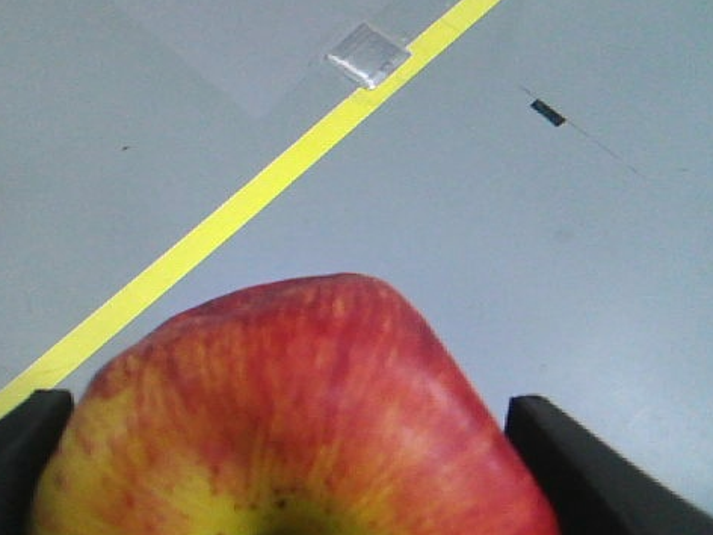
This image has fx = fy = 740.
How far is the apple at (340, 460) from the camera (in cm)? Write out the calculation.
Real size ≈ 6.1 cm
Endpoints: (50, 460), (518, 460)
Apparent size = 518 - 50 = 468 px
Distance from the camera = focal length · real size / apparent size = 740 · 6.1 / 468 = 9.6 cm
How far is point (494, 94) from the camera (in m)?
1.34
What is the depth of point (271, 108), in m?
1.35
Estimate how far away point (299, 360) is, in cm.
9.6
